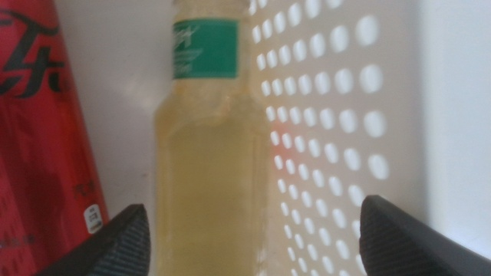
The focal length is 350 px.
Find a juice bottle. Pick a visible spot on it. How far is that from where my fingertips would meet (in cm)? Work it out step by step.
Where the fingertips would meet: pixel (257, 228), depth ≈ 11.9 cm
Juice bottle: pixel (208, 154), depth ≈ 14.7 cm
Forward = object depth - fingertip depth = 14.7 - 11.9 = 2.8 cm
Right of the fingertips ≈ -2.0 cm
Down from the fingertips ≈ -2.4 cm
Distance = √(forward² + right² + down²) = √(2.8² + (-2.0)² + (-2.4)²) = 4.2 cm
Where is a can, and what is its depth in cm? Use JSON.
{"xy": [38, 138], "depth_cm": 14.6}
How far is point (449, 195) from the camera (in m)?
0.173
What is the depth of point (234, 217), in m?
0.152
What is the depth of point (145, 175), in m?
0.193
